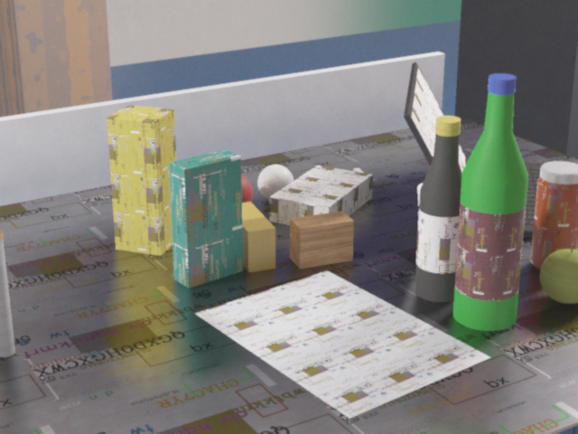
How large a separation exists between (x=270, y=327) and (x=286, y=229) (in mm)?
312

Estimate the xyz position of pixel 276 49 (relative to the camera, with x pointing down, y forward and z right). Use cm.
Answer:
(-102.7, 648.6, -7.5)

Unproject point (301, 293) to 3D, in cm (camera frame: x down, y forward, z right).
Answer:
(9.8, 136.1, 1.6)

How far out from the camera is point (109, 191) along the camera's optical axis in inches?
67.48

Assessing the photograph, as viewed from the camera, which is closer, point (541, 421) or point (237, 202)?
point (541, 421)

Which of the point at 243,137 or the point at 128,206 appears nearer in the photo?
the point at 128,206

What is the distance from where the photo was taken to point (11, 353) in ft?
3.97

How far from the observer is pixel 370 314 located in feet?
4.29

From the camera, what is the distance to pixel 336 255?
144.6 cm

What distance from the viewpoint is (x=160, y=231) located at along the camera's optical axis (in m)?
1.46

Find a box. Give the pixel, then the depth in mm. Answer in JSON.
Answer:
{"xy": [321, 194], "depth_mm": 1584}

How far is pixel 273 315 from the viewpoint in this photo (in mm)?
1305

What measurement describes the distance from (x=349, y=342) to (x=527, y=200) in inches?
20.72

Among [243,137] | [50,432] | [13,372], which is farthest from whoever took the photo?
[243,137]

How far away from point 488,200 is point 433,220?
0.355 ft

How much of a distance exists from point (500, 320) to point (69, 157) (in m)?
0.84

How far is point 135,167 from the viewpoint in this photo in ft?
4.71

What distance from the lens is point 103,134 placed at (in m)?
1.80
